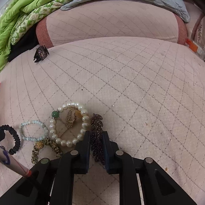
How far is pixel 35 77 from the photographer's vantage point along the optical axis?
215 mm

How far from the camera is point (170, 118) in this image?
127mm

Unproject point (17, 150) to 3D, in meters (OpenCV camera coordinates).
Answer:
(-0.146, 0.080, 0.103)

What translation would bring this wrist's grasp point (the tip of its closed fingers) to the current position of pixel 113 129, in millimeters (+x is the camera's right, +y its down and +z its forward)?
(24, -9, 3)

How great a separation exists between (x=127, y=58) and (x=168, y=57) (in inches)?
5.38

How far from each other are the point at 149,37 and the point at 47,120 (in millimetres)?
489

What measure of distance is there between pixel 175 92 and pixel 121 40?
0.248 meters

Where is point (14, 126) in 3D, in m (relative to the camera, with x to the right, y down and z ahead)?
(-0.188, 0.048, 0.138)

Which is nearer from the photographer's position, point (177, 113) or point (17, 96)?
point (177, 113)

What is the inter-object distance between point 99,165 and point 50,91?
0.535ft

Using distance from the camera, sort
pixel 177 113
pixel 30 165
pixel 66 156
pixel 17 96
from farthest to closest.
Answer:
pixel 17 96 > pixel 177 113 > pixel 30 165 > pixel 66 156

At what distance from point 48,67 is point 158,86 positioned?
10.98 inches

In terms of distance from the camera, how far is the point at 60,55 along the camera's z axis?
261 millimetres

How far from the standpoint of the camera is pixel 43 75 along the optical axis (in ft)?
0.694

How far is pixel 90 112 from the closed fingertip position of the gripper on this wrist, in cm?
3.7

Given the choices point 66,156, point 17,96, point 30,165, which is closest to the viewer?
point 66,156

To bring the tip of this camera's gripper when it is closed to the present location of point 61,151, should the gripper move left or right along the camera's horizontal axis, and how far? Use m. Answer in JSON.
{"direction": "left", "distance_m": 0.046}

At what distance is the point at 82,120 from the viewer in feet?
0.431

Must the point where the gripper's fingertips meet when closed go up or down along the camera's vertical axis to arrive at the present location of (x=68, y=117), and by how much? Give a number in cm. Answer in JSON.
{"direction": "up", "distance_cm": 2.2}

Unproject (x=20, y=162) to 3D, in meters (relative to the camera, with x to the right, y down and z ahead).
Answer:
(-0.144, 0.105, 0.098)

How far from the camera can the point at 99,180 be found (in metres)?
0.092

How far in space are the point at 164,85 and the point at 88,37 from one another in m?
0.358

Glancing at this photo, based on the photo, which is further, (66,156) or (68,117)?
(68,117)

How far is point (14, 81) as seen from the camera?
0.232 m

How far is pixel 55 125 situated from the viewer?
5.41 inches

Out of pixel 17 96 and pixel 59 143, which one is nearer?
pixel 59 143

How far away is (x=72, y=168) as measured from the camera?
2.32 inches
